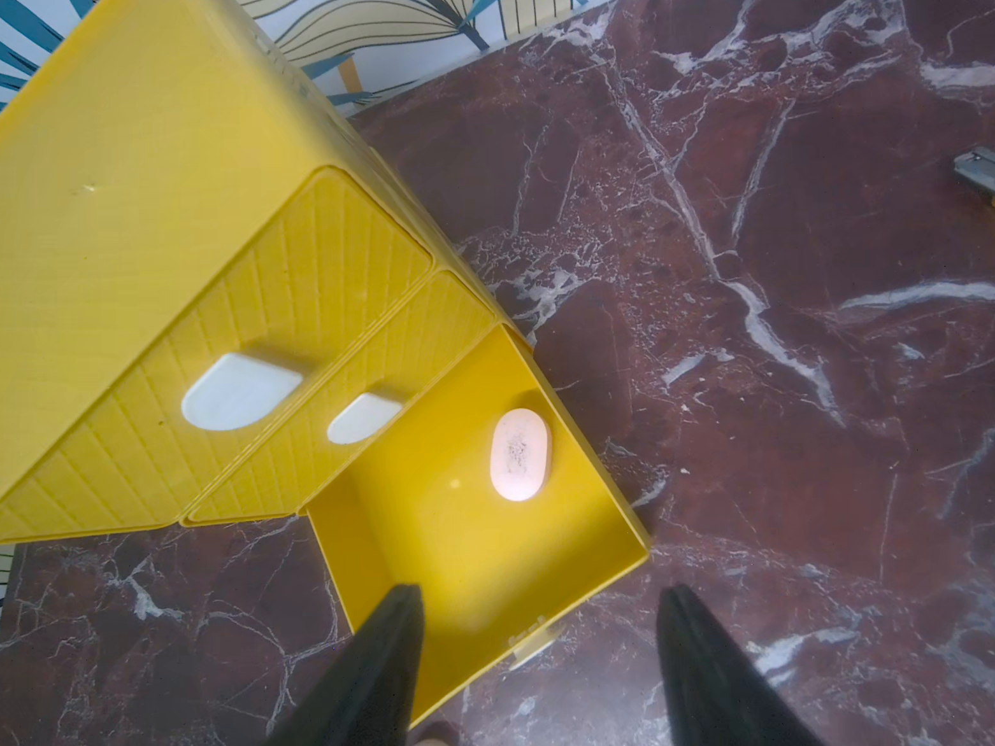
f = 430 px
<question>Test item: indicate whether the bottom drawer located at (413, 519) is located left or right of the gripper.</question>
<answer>left</answer>
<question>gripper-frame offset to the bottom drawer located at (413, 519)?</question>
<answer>99 mm to the left, 170 mm down, 189 mm forward</answer>
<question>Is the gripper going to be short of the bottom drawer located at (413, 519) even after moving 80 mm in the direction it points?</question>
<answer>yes</answer>
